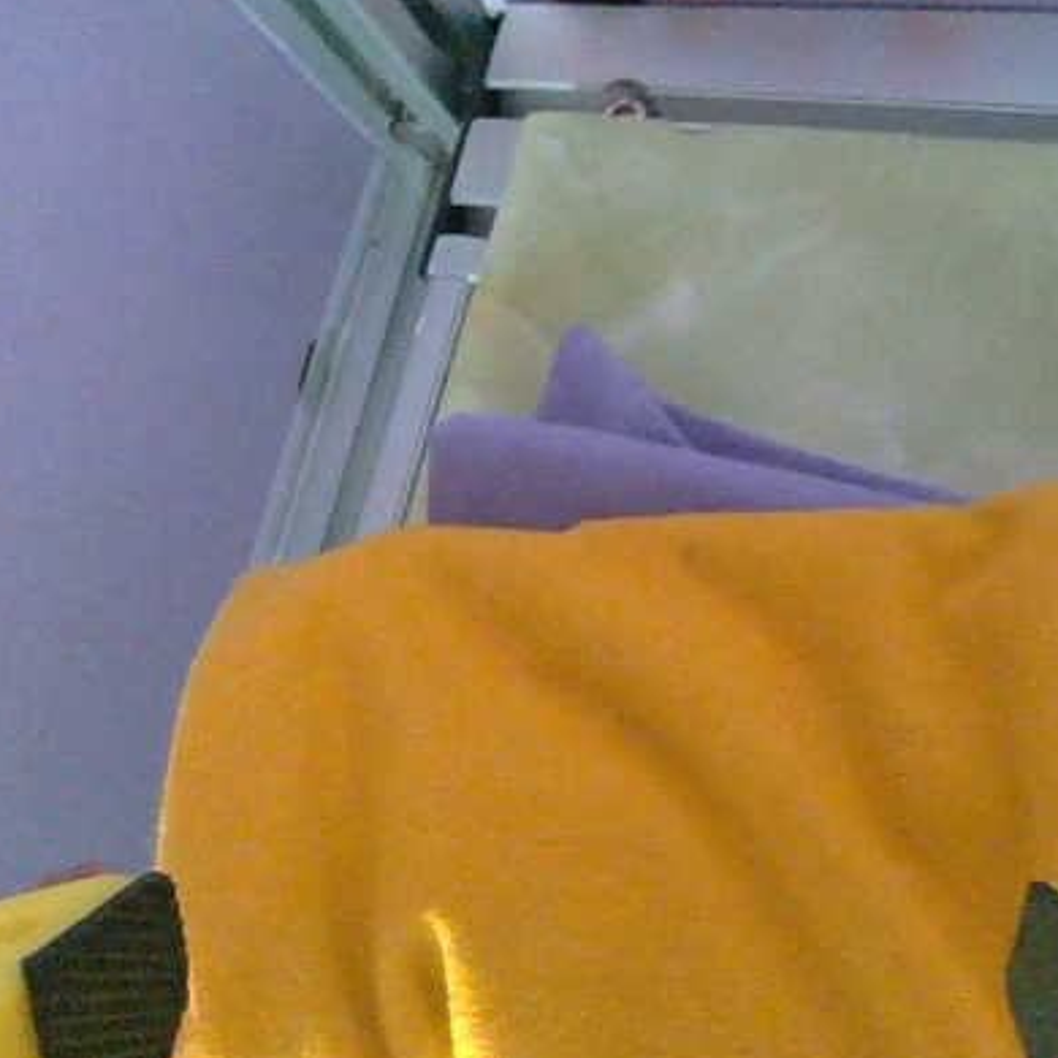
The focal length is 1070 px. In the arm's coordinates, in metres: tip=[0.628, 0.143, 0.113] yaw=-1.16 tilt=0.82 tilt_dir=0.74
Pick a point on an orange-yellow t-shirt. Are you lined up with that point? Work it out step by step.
Orange-yellow t-shirt: at (798, 698)
Going straight down, the gripper lands at: (685, 855)
Gap right in the picture: about 0.013 m
Gap up in the picture: about 0.019 m
Picture right, in the arm's axes = (cos(yaw), sin(yaw)) = (cos(-1.16), sin(-1.16)) = (0.399, -0.917)
Picture up, in the arm's axes = (-sin(yaw), cos(yaw)) = (0.917, 0.399)
Move = gap right * picture right + gap up * picture up = 0.013 * (0.399, -0.917) + 0.019 * (0.917, 0.399) = (0.023, -0.004) m
New position = tip + move = (0.628, 0.143) + (0.023, -0.004) = (0.651, 0.139) m
Distance to move = sqrt(0.023^2 + (-0.004)^2) = 0.023 m
Lined up (within 0.02 m)? 0.023 >= 0.02, so no
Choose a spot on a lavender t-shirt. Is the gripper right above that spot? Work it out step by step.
Lavender t-shirt: at (581, 454)
Going straight down, the gripper lands at: (685, 855)
Gap right in the picture: about -0.023 m
Gap up in the picture: about 0.061 m
Picture right, in the arm's axes = (cos(yaw), sin(yaw)) = (cos(-1.16), sin(-1.16)) = (0.399, -0.917)
Picture up, in the arm's axes = (-sin(yaw), cos(yaw)) = (0.917, 0.399)
Move = gap right * picture right + gap up * picture up = -0.023 * (0.399, -0.917) + 0.061 * (0.917, 0.399) = (0.047, 0.045) m
New position = tip + move = (0.628, 0.143) + (0.047, 0.045) = (0.675, 0.188) m
Distance to move = sqrt(0.047^2 + 0.045^2) = 0.065 m
Lined up (within 0.02 m)? 0.065 >= 0.02, so no
